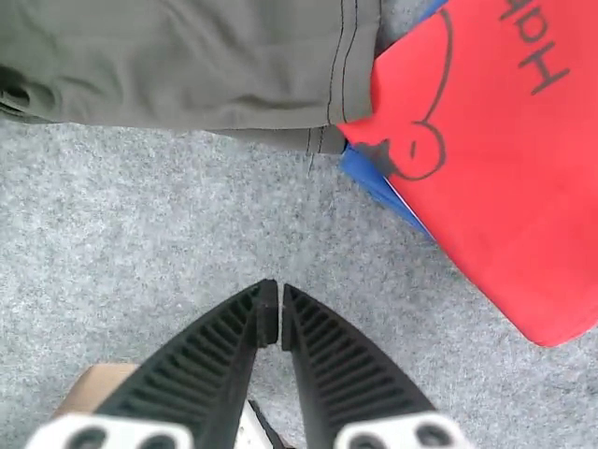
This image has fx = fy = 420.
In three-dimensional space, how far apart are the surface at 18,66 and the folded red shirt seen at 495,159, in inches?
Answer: 9.2 inches
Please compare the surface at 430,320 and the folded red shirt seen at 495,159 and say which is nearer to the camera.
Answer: the folded red shirt seen at 495,159
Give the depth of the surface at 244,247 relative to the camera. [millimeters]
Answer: 245 millimeters
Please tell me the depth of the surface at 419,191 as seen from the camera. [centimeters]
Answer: 18.9 centimeters
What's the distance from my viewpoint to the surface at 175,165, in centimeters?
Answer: 23.2 centimeters
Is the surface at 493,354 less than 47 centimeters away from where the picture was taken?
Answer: yes
